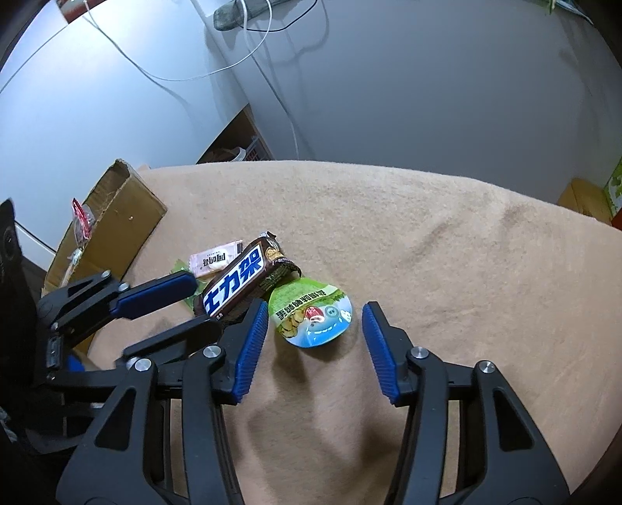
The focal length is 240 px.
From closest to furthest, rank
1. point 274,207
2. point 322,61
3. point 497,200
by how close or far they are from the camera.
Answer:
point 497,200 < point 274,207 < point 322,61

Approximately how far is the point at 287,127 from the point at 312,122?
0.301 feet

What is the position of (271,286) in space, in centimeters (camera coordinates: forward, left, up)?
(13.8, 2.4, -2.4)

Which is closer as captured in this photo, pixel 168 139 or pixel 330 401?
pixel 330 401

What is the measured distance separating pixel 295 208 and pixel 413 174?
92mm

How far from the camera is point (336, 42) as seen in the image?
372 millimetres

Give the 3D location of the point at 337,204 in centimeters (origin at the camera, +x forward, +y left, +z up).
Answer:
(16.6, -1.7, 2.8)

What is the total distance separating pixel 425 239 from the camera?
0.135m

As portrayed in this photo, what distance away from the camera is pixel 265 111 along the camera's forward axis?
24.79 inches

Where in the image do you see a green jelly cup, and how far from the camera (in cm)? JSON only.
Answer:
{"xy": [311, 315], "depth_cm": 11.4}

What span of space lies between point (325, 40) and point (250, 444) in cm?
62.8

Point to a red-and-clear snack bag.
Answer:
[82,221]

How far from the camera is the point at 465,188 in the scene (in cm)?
14.1

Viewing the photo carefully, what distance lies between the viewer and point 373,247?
0.469 ft

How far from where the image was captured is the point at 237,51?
44.9 centimetres

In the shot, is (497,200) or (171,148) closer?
(497,200)

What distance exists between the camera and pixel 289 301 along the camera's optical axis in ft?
0.408

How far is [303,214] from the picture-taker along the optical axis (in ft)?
0.558

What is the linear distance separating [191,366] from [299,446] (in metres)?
0.084
